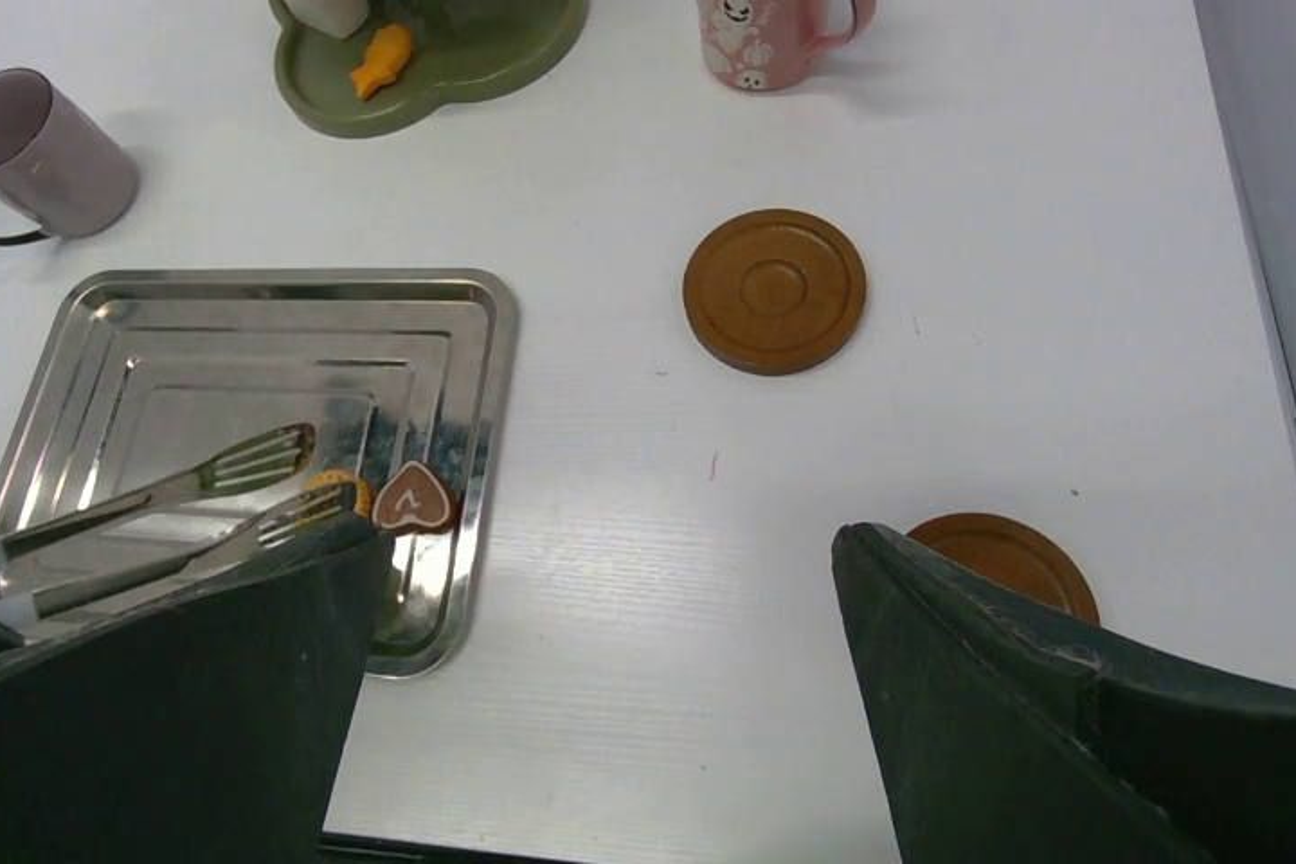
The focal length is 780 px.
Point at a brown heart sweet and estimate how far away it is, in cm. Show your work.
Position in the image: (411, 508)
Endpoints: (377, 496), (450, 496)
Apparent size = 450 − 377 = 73 px
Real size ≈ 4.5 cm
Distance from the camera = focal length × real size / apparent size = 780 × 4.5 / 73 = 48.1 cm
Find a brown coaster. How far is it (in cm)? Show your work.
Position in the image: (776, 269)
Endpoints: (684, 291), (864, 291)
Apparent size = 864 − 684 = 180 px
Real size ≈ 10.7 cm
Distance from the camera = focal length × real size / apparent size = 780 × 10.7 / 180 = 46.4 cm
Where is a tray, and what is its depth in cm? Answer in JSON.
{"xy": [490, 44], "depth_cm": 57.6}
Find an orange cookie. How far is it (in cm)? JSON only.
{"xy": [326, 477], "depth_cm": 47.8}
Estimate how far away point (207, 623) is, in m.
0.089
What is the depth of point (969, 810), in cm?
9.3
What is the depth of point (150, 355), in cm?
54.3
